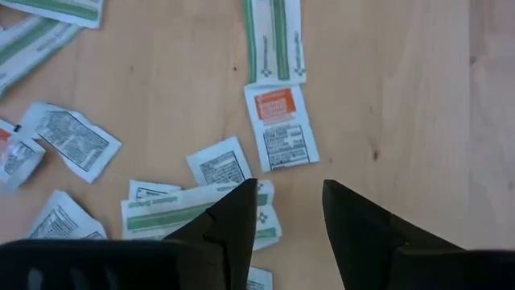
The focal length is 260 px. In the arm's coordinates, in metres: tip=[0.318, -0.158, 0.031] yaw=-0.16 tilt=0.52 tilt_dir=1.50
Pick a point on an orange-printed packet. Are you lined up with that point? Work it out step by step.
Orange-printed packet: pixel (285, 139)
Going straight down, the gripper lands at: (281, 192)
Offset right in the picture: about 0.002 m
Offset up in the picture: about 0.029 m
Picture right, in the arm's axes = (cos(yaw), sin(yaw)) = (cos(-0.16), sin(-0.16)) = (0.987, -0.159)
Picture up, in the arm's axes = (-sin(yaw), cos(yaw)) = (0.159, 0.987)
Move = offset right * picture right + offset up * picture up = 0.002 * (0.987, -0.159) + 0.029 * (0.159, 0.987) = (0.007, 0.028) m
New position = tip + move = (0.318, -0.158) + (0.007, 0.028) = (0.325, -0.130) m
Length of the move = sqrt(0.007^2 + 0.028^2) = 0.029 m
Lined up (within 0.02 m)? 0.029 >= 0.02, so no
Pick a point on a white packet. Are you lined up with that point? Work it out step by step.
White packet: pixel (219, 164)
Going straight down, the gripper lands at: (281, 192)
Offset right in the picture: about -0.036 m
Offset up in the picture: about 0.015 m
Picture right, in the arm's axes = (cos(yaw), sin(yaw)) = (cos(-0.16), sin(-0.16)) = (0.987, -0.159)
Picture up, in the arm's axes = (-sin(yaw), cos(yaw)) = (0.159, 0.987)
Move = offset right * picture right + offset up * picture up = -0.036 * (0.987, -0.159) + 0.015 * (0.159, 0.987) = (-0.033, 0.021) m
New position = tip + move = (0.318, -0.158) + (-0.033, 0.021) = (0.285, -0.137) m
Length of the move = sqrt((-0.033)^2 + 0.021^2) = 0.039 m
Lined up (within 0.02 m)? 0.039 >= 0.02, so no
